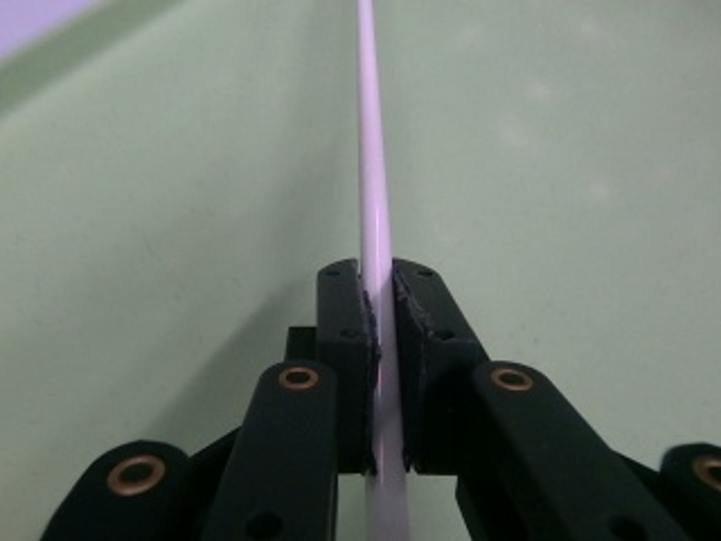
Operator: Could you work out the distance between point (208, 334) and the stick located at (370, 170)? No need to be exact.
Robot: 2 inches.
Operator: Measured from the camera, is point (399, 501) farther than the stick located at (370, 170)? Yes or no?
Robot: No.
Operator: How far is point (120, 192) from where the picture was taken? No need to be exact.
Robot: 5 inches.
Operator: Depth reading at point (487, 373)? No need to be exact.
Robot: 3 inches.
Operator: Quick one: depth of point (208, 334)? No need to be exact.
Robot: 5 inches.
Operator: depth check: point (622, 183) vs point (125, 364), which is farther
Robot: Point (622, 183).
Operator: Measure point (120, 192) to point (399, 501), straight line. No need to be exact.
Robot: 4 inches.
